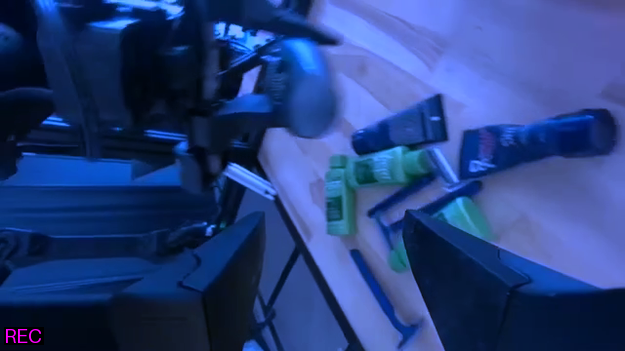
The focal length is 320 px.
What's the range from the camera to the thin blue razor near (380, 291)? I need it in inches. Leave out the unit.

13.2

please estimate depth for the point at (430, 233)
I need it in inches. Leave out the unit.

3.4

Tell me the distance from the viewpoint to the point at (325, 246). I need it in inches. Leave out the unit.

16.6

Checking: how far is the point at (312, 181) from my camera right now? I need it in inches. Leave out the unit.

18.0

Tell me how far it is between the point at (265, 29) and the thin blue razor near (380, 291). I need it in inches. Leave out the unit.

10.9

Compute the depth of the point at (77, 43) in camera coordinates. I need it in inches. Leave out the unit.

5.9

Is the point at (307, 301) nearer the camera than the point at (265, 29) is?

No

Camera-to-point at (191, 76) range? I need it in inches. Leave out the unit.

7.5

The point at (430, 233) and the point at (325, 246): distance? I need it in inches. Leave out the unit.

13.5

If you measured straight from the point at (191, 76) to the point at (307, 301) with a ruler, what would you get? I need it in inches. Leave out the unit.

14.1

